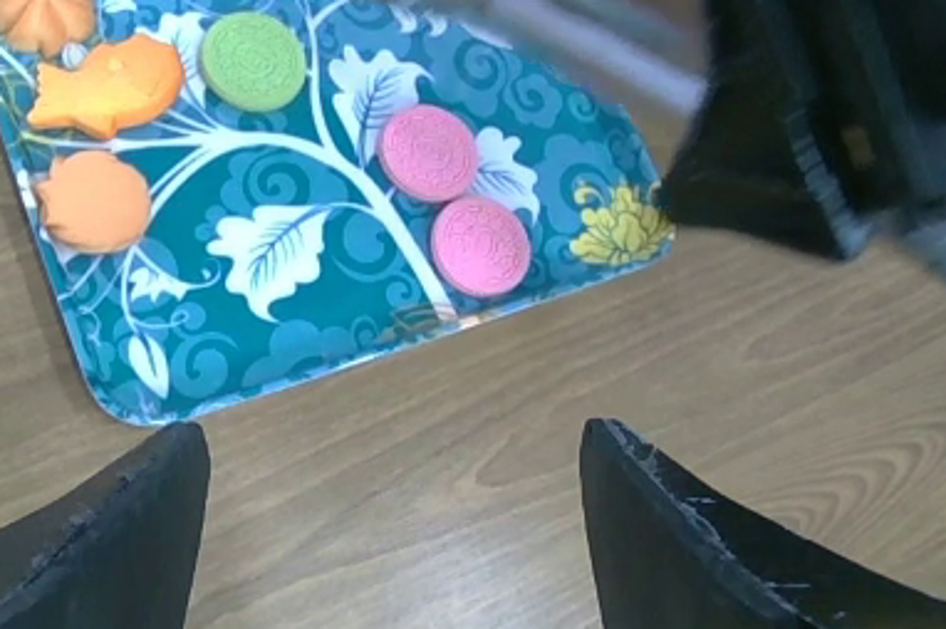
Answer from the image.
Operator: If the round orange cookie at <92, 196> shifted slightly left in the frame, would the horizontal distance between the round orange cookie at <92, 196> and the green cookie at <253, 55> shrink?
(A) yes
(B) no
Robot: (B)
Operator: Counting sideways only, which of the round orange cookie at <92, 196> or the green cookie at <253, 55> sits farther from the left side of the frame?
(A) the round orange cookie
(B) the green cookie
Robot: (B)
